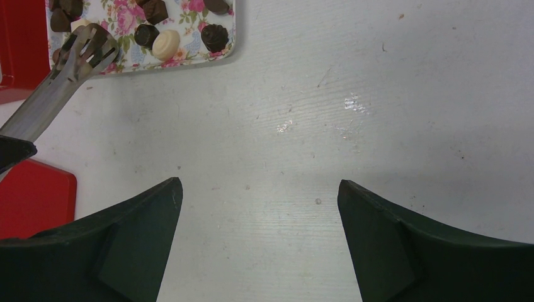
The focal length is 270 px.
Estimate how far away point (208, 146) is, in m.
0.317
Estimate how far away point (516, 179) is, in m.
0.215
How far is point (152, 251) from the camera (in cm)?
10.9
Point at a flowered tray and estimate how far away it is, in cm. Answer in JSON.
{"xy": [117, 14], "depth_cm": 34.7}
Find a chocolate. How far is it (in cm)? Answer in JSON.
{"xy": [214, 34], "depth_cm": 28.9}
